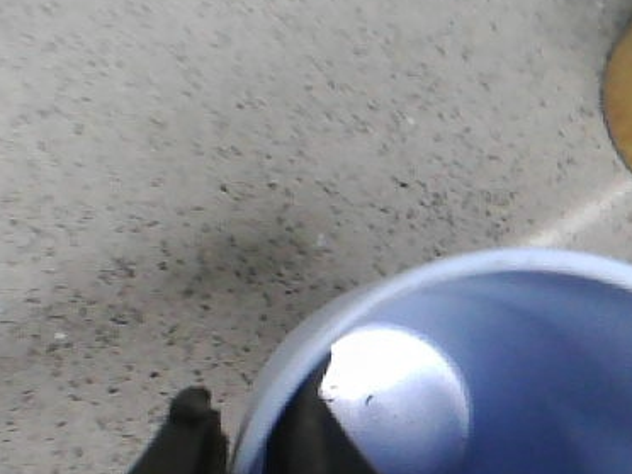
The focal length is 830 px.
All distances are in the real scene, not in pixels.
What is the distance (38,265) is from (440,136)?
0.468 feet

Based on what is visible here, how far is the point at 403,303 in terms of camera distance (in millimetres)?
175

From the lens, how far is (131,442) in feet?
0.847

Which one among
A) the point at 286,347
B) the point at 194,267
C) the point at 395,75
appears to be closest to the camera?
the point at 286,347

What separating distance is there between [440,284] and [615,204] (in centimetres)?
16.1

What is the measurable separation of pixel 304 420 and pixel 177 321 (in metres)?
0.172

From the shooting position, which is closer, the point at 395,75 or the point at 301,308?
the point at 301,308

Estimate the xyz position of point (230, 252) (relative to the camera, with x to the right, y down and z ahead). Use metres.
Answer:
(-0.029, 0.005, 0.275)

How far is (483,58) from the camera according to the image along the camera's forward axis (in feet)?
0.984

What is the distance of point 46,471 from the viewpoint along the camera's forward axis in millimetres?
254

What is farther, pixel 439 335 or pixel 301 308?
pixel 301 308

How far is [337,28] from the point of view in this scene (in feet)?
0.975

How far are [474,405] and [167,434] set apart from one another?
0.100 m

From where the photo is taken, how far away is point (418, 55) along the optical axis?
0.298m

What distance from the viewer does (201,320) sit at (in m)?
0.269

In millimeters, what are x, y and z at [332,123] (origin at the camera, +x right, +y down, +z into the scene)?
(5, -39, 289)

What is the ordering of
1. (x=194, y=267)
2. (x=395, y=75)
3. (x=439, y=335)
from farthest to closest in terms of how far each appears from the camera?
1. (x=395, y=75)
2. (x=194, y=267)
3. (x=439, y=335)

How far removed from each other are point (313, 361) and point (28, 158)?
7.76 inches

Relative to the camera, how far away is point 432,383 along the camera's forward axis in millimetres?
189

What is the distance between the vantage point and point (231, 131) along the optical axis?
0.285 meters

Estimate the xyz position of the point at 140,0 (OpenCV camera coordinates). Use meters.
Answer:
(-0.062, -0.083, 0.292)
